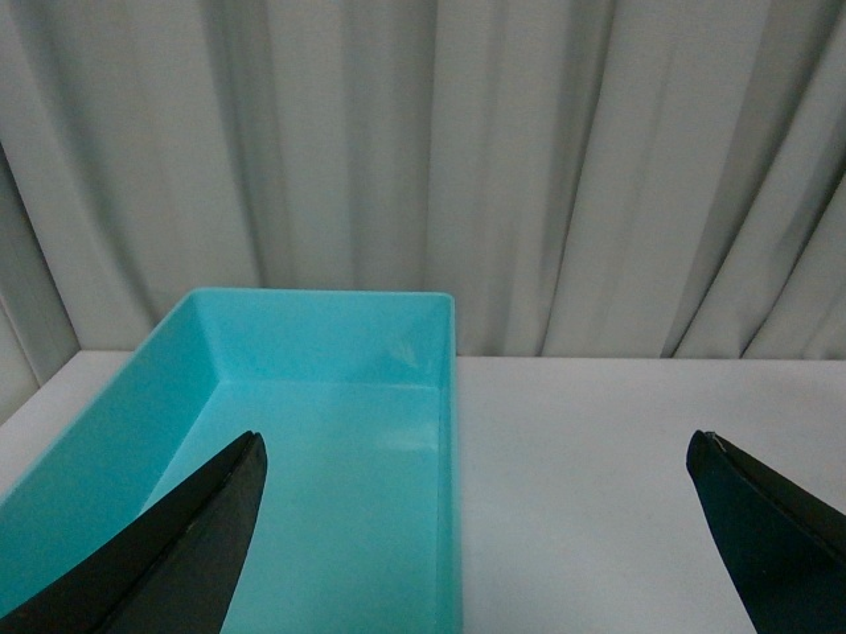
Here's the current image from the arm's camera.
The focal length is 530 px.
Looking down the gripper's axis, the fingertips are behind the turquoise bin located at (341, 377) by 35.6 cm.
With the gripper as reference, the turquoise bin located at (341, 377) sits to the left.
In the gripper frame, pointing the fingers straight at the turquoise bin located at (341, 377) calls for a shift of 8.9 cm left and 24.2 cm down.
